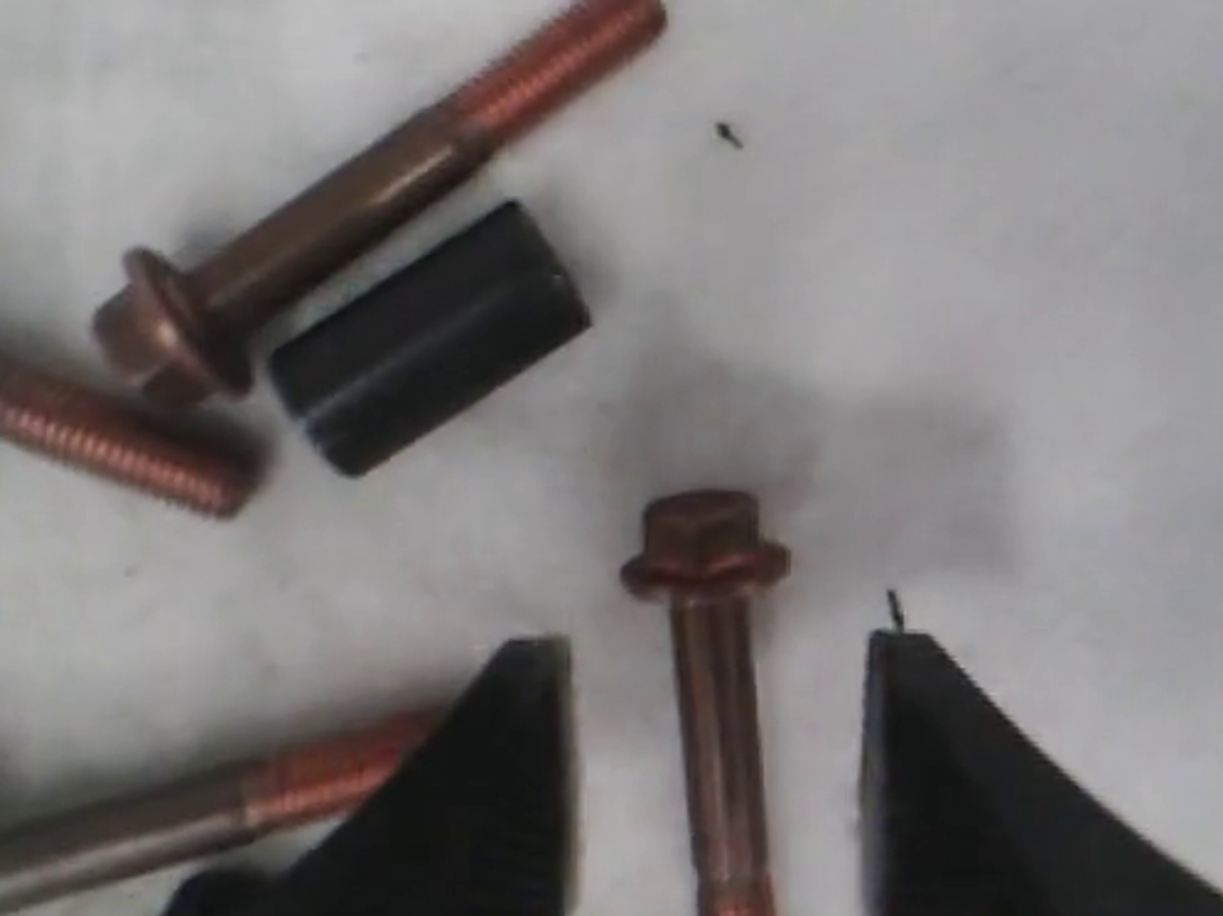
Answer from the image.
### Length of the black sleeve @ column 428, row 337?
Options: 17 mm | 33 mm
33 mm

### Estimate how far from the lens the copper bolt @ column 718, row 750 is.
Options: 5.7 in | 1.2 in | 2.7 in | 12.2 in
5.7 in

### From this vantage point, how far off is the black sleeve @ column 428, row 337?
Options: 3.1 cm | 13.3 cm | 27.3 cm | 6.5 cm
13.3 cm

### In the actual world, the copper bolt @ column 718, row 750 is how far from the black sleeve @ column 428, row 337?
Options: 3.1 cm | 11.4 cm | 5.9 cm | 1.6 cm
5.9 cm

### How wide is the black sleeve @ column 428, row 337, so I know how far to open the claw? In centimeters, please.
1.6 cm

